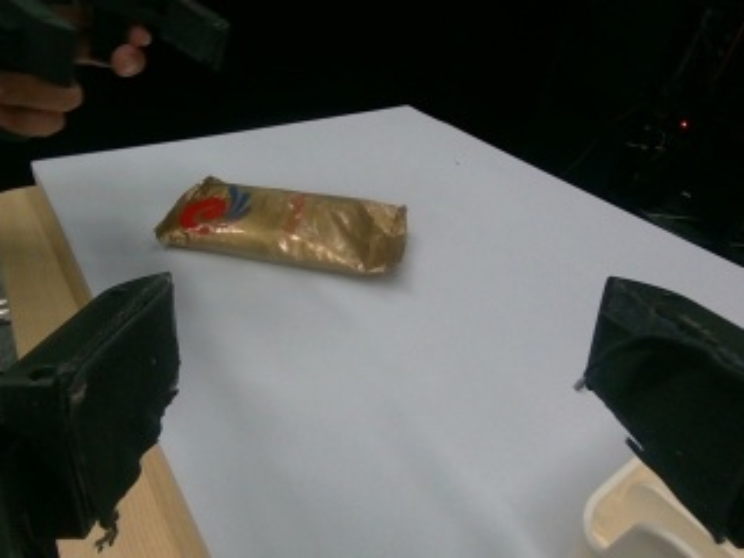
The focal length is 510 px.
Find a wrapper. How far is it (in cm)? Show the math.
Position in the image: (331, 233)
Endpoints: (171, 209), (403, 243)
Size in the image = √((403 − 171)² + (243 − 209)²) = 234 px
Physical size ≈ 19.3 cm
Depth = focal length × physical size / size in the image = 510 × 19.3 / 234 = 42.1 cm
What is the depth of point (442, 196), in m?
0.518
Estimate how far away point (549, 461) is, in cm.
27.2
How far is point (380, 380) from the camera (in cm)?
31.1
